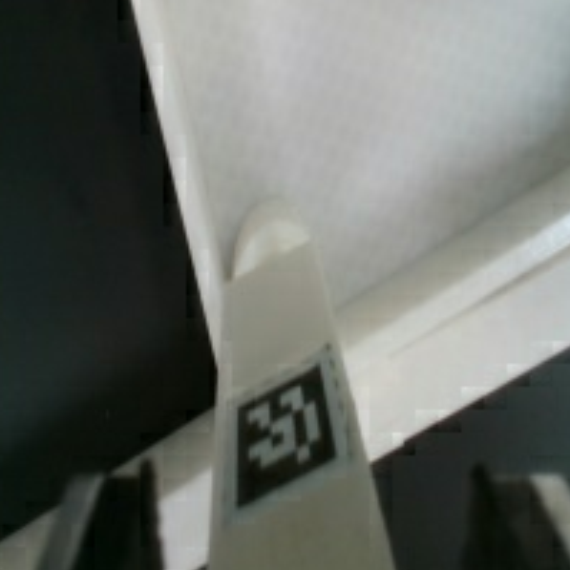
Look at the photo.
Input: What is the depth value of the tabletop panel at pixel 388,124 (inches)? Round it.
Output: 7 in.
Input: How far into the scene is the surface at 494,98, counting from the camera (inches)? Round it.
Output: 7 in.
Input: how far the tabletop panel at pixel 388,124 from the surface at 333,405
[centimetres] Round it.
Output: 11 cm.
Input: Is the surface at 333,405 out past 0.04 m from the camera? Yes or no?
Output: Yes.
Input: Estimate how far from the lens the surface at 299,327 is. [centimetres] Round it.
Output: 12 cm.
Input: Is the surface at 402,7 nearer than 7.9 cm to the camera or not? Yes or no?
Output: No.
